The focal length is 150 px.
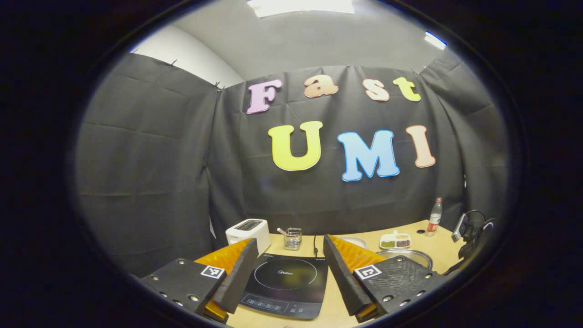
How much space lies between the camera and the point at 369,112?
844mm

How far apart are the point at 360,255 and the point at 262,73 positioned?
3277 millimetres

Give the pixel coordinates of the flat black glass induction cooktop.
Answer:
(286, 285)

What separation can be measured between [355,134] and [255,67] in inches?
105.71

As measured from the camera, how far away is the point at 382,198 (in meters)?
0.74

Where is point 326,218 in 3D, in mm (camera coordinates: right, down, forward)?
(214, 357, 819)

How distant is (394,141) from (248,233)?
1.03 meters

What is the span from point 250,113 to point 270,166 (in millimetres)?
521

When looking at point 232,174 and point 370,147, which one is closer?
point 370,147

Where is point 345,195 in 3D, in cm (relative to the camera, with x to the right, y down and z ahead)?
(32.6, 19.5, 80.9)

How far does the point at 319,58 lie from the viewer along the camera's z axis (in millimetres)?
1871

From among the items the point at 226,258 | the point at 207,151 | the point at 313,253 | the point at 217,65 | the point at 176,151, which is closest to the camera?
the point at 226,258

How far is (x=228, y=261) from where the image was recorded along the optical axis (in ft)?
0.30

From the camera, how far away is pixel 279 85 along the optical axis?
1.05 metres

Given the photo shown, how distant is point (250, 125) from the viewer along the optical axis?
1011 mm

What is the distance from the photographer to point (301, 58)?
76.26 inches

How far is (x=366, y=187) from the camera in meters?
0.78

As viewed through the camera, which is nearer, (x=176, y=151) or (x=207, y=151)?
(x=176, y=151)
